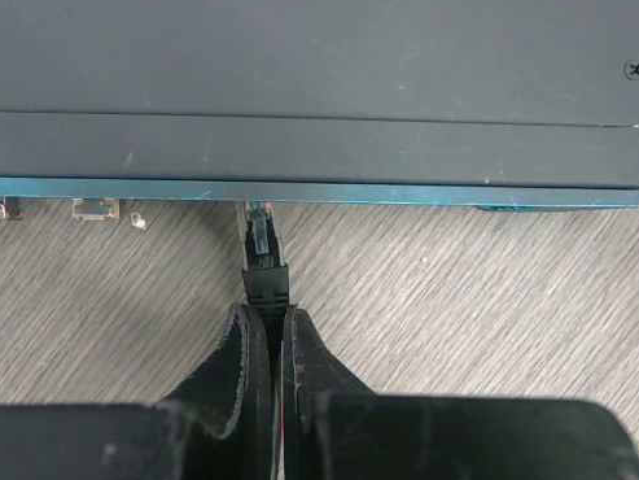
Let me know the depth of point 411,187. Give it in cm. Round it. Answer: 13cm
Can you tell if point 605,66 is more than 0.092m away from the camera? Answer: yes
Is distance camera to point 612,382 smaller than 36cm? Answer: yes
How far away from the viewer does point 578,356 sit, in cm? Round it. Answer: 18cm
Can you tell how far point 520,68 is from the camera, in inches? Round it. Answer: 5in
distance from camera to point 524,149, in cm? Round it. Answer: 13cm
